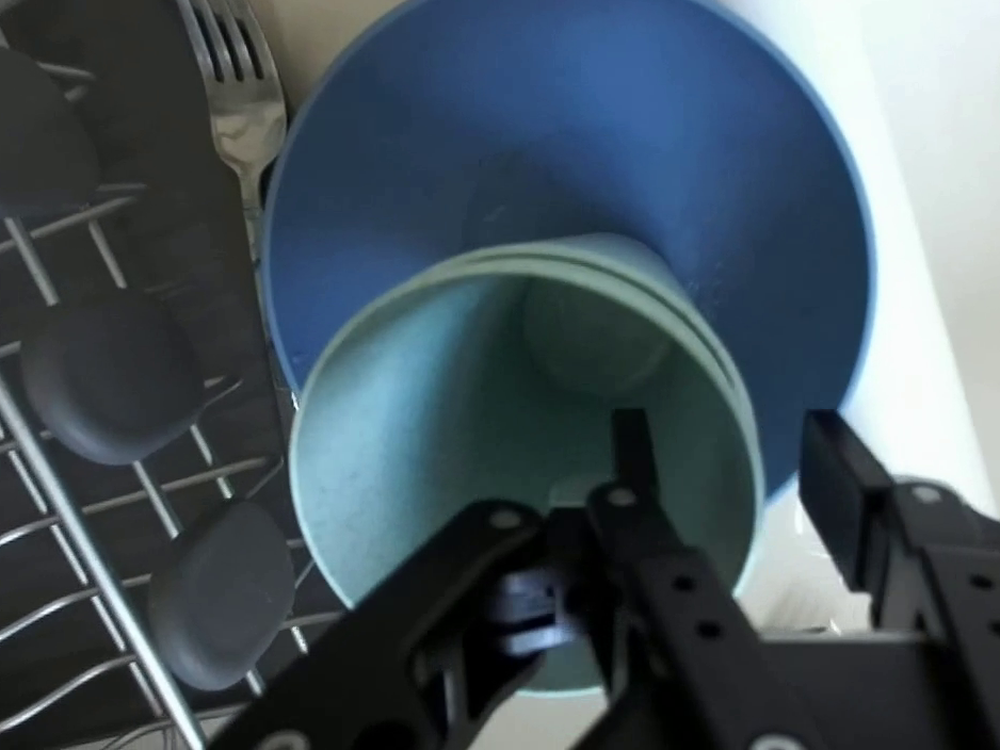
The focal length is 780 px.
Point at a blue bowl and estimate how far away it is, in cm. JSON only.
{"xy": [535, 112], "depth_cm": 24.5}
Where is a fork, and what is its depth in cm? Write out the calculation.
Pixel: (232, 53)
Endpoints: (211, 123), (283, 103)
Apparent size = sqrt((283 - 211)**2 + (123 - 103)**2) = 75 px
True size ~ 2.5 cm
Depth = focal length * true size / apparent size = 780 * 2.5 / 75 = 26.0 cm
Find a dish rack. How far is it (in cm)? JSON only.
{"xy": [14, 556], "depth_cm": 29.4}
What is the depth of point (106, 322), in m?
0.181
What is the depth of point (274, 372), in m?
0.277
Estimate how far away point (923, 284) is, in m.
0.256
